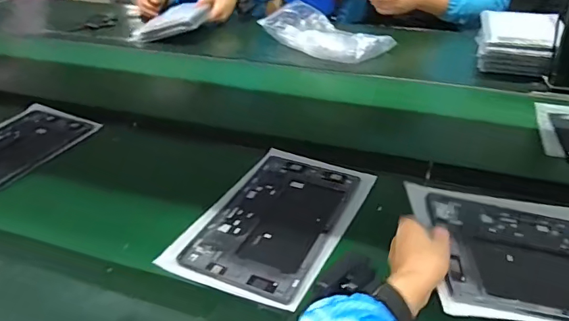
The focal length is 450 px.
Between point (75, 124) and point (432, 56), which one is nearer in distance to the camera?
point (75, 124)

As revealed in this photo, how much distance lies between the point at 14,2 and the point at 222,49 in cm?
102.1

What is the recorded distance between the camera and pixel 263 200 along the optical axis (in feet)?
2.283

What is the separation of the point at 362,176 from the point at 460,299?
0.985ft

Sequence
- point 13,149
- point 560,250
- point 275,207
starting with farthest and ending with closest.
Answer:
1. point 13,149
2. point 275,207
3. point 560,250

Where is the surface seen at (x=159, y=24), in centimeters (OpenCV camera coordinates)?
(-36.3, -40.0, 133.8)

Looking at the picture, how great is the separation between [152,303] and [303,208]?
243 millimetres

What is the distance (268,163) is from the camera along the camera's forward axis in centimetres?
76.7

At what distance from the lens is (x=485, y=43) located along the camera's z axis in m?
0.965

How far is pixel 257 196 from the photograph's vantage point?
70.4 centimetres

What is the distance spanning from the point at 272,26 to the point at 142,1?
530 millimetres

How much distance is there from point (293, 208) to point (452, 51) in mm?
1039

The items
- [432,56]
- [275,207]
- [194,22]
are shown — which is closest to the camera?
[275,207]

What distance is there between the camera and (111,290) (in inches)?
22.35

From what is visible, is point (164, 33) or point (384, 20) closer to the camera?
point (164, 33)

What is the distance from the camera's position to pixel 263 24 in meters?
1.256

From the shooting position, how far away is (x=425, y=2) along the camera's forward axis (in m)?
1.299

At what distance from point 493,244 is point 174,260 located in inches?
15.92

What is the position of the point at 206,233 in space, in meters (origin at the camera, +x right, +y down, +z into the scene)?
(-0.107, 0.101, 0.643)

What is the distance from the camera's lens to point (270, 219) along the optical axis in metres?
0.663

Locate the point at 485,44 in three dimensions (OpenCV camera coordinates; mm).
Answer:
(454, -261, 964)

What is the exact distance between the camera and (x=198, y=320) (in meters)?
0.524

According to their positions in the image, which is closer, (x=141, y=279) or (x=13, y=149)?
(x=141, y=279)
